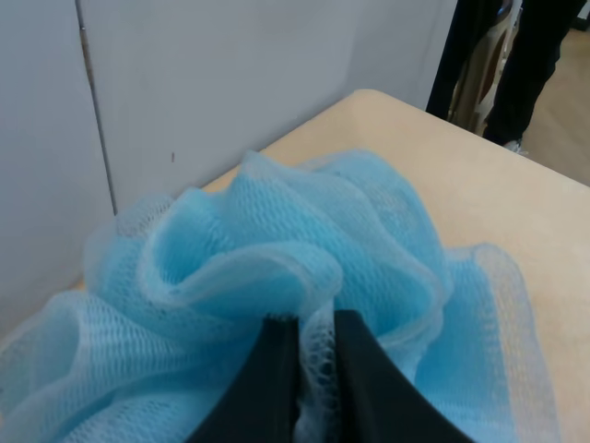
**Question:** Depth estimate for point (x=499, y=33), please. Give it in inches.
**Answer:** 62.2

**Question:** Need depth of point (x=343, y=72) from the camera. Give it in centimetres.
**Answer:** 75.1

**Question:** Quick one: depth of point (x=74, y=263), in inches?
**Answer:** 19.9

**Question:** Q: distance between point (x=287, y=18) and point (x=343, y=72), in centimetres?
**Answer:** 18.2

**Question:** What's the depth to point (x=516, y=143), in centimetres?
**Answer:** 186.8

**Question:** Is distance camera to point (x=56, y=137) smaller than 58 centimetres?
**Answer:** Yep

